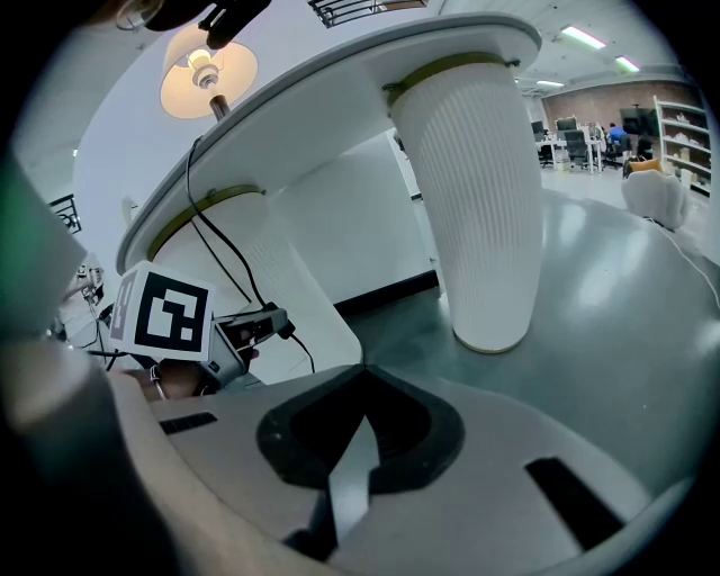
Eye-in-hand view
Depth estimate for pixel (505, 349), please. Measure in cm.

The camera is 42.3 centimeters from pixel (505, 349).

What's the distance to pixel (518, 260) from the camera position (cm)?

Close to 28.5 centimeters.

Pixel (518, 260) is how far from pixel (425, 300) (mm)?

Approximately 526 millimeters.

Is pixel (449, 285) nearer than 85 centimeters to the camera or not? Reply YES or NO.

YES

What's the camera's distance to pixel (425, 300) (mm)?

Its depth is about 794 millimeters.

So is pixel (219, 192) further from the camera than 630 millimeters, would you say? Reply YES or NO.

NO

